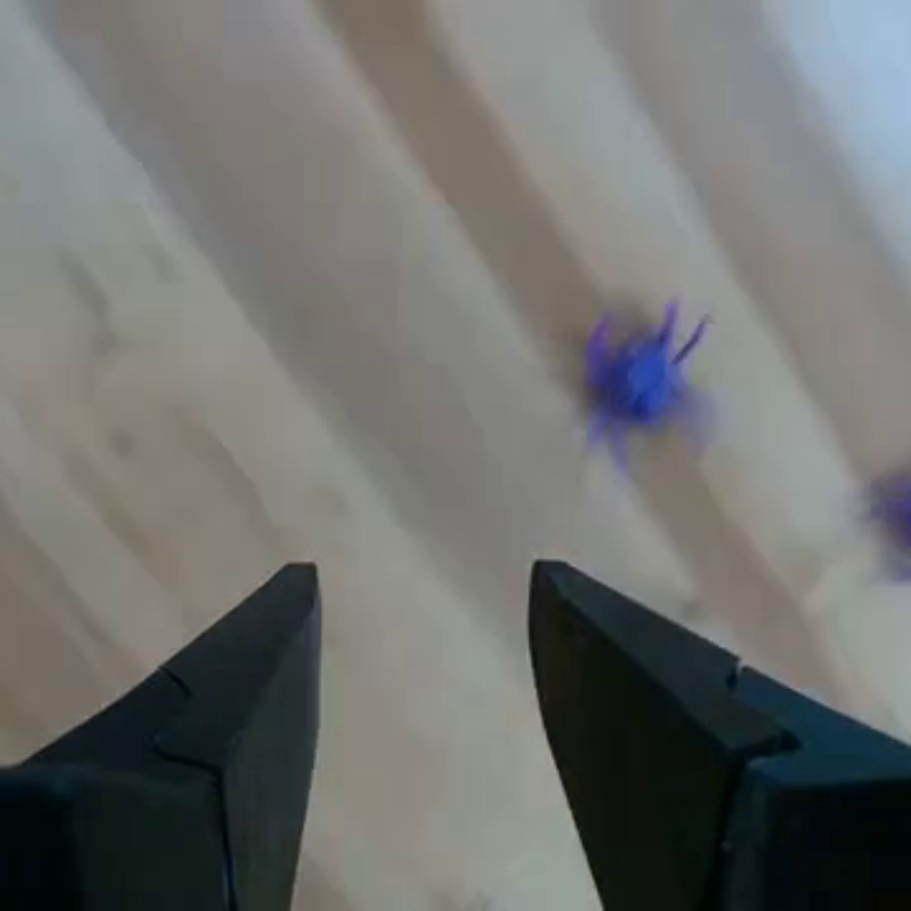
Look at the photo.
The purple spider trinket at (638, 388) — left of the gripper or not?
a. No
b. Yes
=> a. No
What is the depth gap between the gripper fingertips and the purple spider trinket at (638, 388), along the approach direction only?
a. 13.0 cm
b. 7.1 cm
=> b. 7.1 cm
